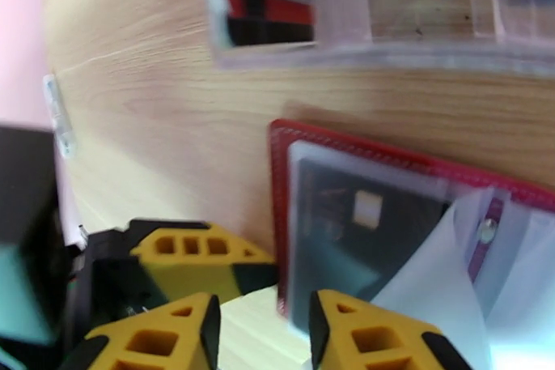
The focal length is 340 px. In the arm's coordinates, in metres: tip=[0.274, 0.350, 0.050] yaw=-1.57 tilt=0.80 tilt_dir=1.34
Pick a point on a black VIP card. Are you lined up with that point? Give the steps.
Black VIP card: at (357, 227)
Where the gripper would land if lowered straight down: (335, 255)
Gap right in the picture ≈ 0.007 m
Gap up in the picture ≈ 0.016 m
Picture right, in the arm's axes = (cos(yaw), sin(yaw)) = (cos(-1.57), sin(-1.57)) = (0.001, -1.000)
Picture up, in the arm's axes = (-sin(yaw), cos(yaw)) = (1.000, 0.001)
Move = gap right * picture right + gap up * picture up = 0.007 * (0.001, -1.000) + 0.016 * (1.000, 0.001) = (0.016, -0.007) m
Goal = tip + move = (0.274, 0.350) + (0.016, -0.007) = (0.290, 0.343) m
Length of the move = sqrt(0.016^2 + (-0.007)^2) = 0.017 m
Lined up (within 0.02 m)? 0.017 < 0.02, so yes
